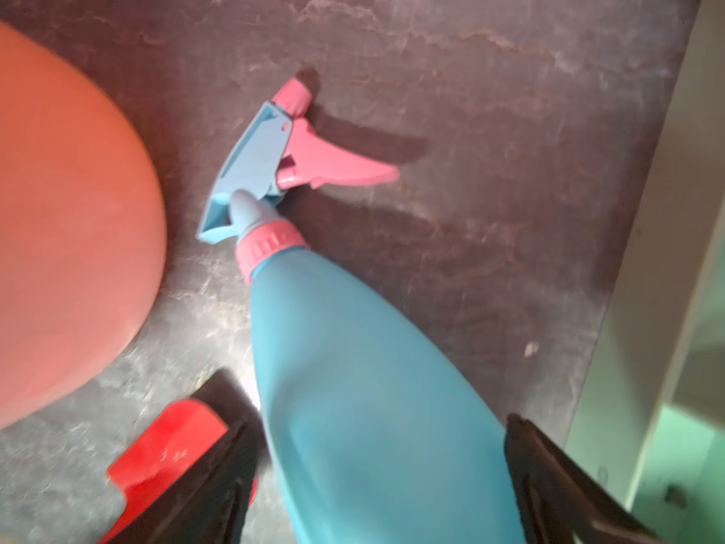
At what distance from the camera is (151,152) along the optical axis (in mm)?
176

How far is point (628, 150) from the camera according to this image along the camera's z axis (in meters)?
0.135

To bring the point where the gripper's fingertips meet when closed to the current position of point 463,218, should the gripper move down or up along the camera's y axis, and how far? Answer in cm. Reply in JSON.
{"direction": "up", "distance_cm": 7.4}

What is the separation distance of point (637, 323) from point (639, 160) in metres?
0.071

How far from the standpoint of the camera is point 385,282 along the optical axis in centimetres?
16.0

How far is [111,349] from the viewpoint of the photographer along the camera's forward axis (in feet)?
0.551

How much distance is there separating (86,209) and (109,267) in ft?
0.085

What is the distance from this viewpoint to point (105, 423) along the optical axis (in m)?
0.195

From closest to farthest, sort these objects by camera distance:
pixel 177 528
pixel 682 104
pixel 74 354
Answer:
pixel 177 528 → pixel 682 104 → pixel 74 354

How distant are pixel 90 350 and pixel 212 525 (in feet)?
0.389

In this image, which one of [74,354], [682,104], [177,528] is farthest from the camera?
[74,354]

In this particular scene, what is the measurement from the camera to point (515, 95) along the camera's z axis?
141 mm

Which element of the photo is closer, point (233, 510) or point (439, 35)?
point (233, 510)

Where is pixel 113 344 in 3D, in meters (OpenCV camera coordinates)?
(-0.129, 0.035, 0.166)

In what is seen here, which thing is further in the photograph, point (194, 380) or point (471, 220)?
point (194, 380)

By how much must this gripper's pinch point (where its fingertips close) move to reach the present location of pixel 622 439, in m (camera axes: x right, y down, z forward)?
(0.097, 0.012, 0.020)

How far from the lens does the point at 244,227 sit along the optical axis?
0.456 ft

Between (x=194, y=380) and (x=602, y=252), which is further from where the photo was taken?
(x=194, y=380)

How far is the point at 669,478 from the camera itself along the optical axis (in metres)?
0.140

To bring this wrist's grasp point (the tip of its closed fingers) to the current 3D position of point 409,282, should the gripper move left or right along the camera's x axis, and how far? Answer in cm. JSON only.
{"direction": "right", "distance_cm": 1.9}

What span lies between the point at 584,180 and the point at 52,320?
0.242m

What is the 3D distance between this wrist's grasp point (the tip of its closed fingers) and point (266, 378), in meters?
0.042

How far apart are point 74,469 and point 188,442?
9.3 cm

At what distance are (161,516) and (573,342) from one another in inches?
6.59

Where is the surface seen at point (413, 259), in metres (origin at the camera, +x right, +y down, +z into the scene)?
(0.027, -0.006, 0.156)

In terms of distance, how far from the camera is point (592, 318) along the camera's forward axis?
0.472 ft

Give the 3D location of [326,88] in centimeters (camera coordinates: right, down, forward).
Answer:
(-1.8, -8.8, 15.5)
